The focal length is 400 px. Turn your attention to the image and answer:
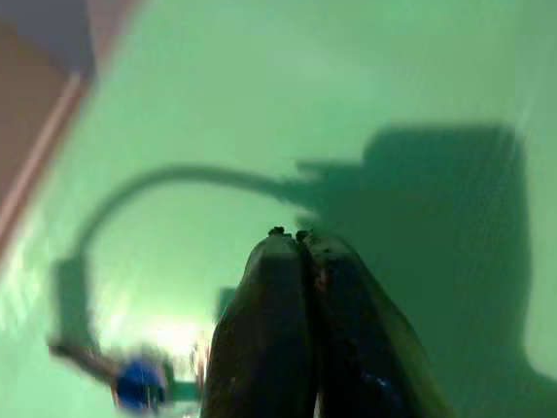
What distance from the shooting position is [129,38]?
0.503 feet

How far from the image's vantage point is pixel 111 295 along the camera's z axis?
0.445 ft

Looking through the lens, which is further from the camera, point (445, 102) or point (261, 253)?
point (445, 102)

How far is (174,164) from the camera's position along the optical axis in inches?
5.44

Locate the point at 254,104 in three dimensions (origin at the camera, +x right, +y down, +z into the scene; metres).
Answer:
(-0.009, -0.037, 0.137)

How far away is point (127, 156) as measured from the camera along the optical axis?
14.1 centimetres

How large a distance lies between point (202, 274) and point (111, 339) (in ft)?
0.128

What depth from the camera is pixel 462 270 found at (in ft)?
0.396

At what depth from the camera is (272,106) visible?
0.136 metres

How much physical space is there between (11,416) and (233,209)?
0.352 feet

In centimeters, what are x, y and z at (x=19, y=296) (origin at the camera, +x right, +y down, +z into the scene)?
(-9.5, 3.2, 14.1)

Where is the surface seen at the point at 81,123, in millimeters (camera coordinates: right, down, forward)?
(-77, -33, 149)

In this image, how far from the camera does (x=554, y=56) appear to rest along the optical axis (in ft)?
0.407

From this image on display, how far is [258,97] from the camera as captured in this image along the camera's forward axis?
13.7 cm

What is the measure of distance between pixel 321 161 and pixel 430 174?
35mm

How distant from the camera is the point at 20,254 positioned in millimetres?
144

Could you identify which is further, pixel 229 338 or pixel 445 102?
pixel 445 102

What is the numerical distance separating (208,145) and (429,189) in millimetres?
76

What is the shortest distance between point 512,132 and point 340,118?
0.053 metres

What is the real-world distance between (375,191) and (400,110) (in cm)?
2.8
